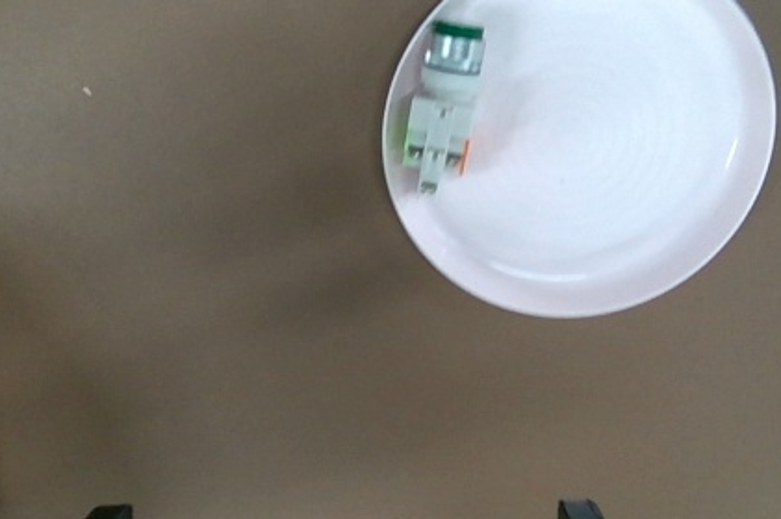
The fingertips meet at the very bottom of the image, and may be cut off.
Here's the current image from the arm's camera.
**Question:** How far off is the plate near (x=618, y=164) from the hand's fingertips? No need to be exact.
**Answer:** 256 mm.

